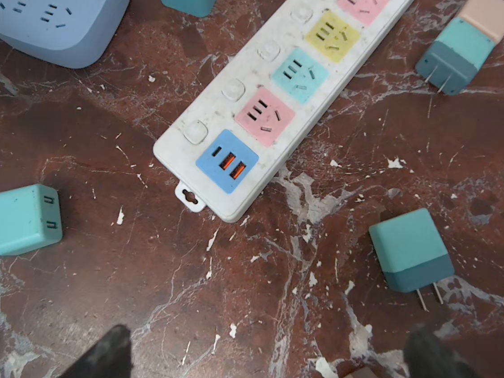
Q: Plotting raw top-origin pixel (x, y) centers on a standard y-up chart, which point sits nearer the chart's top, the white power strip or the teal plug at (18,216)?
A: The teal plug
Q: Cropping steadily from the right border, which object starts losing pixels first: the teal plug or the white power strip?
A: The white power strip
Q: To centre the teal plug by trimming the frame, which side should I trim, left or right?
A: Right
